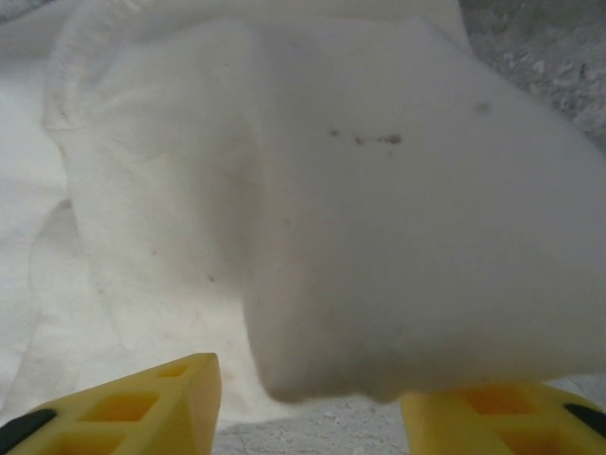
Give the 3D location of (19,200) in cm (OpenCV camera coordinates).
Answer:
(-11.3, -1.1, 14.5)

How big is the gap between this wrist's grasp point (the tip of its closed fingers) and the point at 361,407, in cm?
7.0

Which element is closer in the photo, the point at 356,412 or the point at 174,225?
the point at 174,225

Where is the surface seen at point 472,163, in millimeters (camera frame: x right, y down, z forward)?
(42, -16, 93)

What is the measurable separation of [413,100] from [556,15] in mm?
42

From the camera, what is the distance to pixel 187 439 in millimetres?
71

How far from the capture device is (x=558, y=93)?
0.326 ft

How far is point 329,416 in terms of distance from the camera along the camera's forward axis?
154 mm

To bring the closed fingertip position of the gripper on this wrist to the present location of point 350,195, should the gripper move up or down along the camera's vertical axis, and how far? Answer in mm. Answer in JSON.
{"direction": "up", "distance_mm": 44}

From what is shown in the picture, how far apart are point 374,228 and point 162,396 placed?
6.0 cm

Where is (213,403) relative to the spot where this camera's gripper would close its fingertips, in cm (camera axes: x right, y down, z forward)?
(-2.3, 0.7, -0.4)

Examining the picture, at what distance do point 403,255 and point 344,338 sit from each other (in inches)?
0.95

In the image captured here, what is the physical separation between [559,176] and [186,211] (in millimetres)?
105

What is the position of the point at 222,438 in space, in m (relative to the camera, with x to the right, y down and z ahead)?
(-0.039, 0.100, 0.175)

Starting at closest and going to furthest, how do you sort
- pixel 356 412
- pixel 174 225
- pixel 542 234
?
pixel 542 234 → pixel 174 225 → pixel 356 412

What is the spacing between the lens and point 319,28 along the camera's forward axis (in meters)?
0.10

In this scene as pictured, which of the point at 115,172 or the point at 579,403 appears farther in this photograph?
the point at 115,172

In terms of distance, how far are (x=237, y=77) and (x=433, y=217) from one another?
67mm

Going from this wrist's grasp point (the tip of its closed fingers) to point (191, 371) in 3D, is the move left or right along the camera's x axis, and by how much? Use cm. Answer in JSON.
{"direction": "left", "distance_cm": 2.5}

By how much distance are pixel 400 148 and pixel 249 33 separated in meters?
0.05

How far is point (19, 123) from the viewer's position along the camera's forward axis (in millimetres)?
137

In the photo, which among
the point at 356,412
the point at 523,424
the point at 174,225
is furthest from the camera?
the point at 356,412

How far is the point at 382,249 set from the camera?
90 millimetres

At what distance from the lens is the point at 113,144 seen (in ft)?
0.40

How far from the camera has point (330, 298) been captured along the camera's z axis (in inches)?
3.48

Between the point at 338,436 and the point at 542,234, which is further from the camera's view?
the point at 338,436

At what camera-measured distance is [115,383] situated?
0.07 metres
